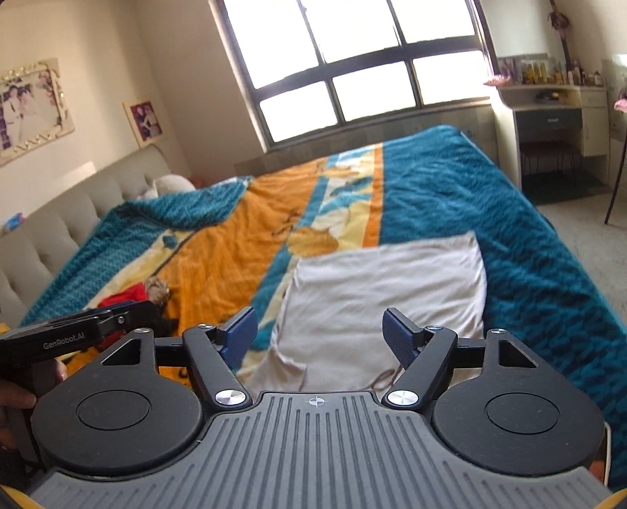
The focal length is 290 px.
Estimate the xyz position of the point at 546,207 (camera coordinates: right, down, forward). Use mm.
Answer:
(1473, -252, 1470)

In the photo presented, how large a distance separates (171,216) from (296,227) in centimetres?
86.2

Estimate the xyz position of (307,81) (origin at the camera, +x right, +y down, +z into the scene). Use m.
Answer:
(-0.103, -1.326, 2.081)

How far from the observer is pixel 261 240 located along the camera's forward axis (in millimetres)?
1016

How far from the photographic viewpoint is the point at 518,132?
1.46 m

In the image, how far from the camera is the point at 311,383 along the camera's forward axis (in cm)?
44.2

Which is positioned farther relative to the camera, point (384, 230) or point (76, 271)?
point (76, 271)

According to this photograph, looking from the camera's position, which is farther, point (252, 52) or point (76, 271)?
point (252, 52)

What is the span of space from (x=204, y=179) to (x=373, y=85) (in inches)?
68.48

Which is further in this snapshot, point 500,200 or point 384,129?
point 384,129

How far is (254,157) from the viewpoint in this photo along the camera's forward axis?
2.39 metres

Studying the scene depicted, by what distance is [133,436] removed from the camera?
1.54 inches

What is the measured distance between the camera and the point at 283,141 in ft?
7.79

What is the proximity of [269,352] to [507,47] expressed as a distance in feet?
7.97

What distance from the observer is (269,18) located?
182.0cm

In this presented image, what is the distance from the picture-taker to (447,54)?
172.1 cm

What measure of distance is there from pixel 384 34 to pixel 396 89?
469 mm

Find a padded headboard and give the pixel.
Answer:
(51,219)
